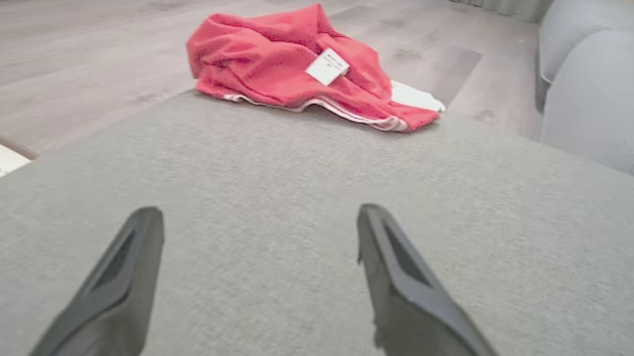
- farther object (pixel x=404, y=37 | the garment at x=288, y=63): pixel x=404, y=37
- more distant: pixel x=614, y=136 or pixel x=163, y=64: pixel x=163, y=64
- pixel x=552, y=305 z-depth: 0.286 metres
- pixel x=310, y=68 distance to camera: 0.450 metres
- pixel x=272, y=64 camera distance: 0.451 metres
- dist pixel x=163, y=64 to the garment at x=288, y=63: 1.113 metres
